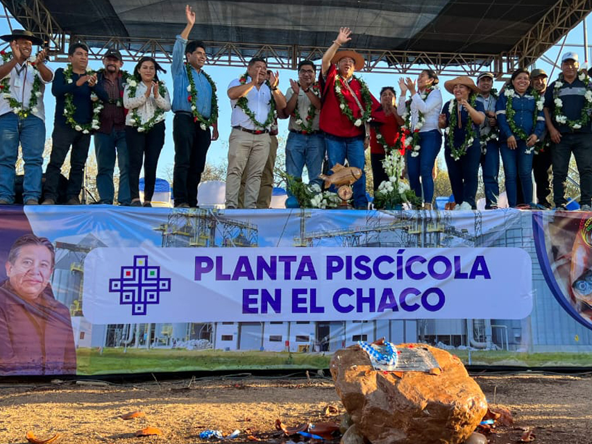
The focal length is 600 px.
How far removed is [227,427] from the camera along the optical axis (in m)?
3.97

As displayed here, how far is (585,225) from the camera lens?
608cm

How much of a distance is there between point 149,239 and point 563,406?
391cm

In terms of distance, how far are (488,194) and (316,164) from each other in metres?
1.98

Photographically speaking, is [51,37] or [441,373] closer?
[441,373]

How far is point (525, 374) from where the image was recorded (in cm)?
574

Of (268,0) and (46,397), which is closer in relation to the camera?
(46,397)

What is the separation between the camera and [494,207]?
6.59 m

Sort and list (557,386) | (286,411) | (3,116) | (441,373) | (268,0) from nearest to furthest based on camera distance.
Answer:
1. (441,373)
2. (286,411)
3. (557,386)
4. (3,116)
5. (268,0)

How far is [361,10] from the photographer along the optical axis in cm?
1163

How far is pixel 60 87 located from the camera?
6281 millimetres

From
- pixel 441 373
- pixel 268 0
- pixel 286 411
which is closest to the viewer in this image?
pixel 441 373

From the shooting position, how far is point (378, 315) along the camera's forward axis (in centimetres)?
583

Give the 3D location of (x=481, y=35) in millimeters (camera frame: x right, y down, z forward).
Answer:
(4003, -4012, 12716)

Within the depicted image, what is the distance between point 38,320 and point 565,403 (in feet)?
15.1

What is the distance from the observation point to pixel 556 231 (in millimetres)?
6064

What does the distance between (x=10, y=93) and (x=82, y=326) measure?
245 centimetres

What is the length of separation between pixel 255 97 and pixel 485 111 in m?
2.65

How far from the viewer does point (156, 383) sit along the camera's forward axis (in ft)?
18.5

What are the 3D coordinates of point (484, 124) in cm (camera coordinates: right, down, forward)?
(218, -113, 684)

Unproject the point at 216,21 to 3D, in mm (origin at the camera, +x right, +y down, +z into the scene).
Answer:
(-1619, -4095, 12481)

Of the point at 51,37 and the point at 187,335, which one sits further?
the point at 51,37

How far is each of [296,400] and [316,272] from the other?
1.46 meters
